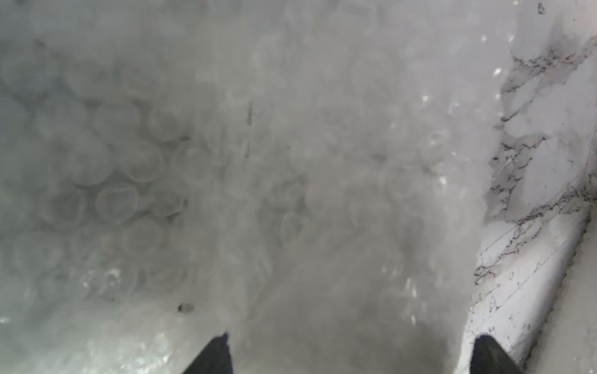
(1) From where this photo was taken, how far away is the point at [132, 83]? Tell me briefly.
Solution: It's about 9.5 cm away.
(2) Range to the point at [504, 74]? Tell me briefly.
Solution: About 16.8 cm.
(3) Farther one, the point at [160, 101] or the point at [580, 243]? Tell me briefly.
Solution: The more distant is the point at [580, 243].
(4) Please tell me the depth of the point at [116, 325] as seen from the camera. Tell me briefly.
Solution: The camera is 11.3 cm from the point at [116, 325].
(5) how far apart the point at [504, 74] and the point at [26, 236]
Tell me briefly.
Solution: That's roughly 18.8 cm.
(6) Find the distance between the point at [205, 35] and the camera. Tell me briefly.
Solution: It's roughly 9.9 cm from the lens.
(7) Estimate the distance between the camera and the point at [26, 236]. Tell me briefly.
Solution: 9.5 cm or so.
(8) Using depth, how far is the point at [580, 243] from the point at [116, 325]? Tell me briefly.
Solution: Somewhere around 31.5 cm.
